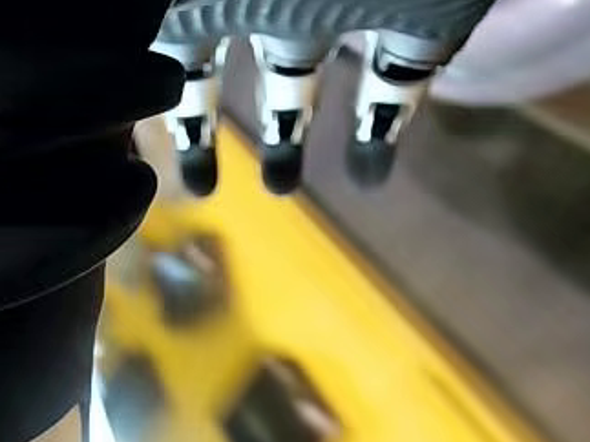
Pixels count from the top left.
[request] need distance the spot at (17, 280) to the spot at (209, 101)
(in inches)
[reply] 4.2 inches.
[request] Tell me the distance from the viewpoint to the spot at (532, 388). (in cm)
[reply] 62.4 centimeters.
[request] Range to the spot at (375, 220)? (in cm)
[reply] 76.4 centimeters.
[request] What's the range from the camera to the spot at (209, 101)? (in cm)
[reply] 15.5 centimeters.
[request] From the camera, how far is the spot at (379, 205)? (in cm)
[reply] 76.2 centimeters.
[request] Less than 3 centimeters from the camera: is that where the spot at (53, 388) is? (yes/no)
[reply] No.
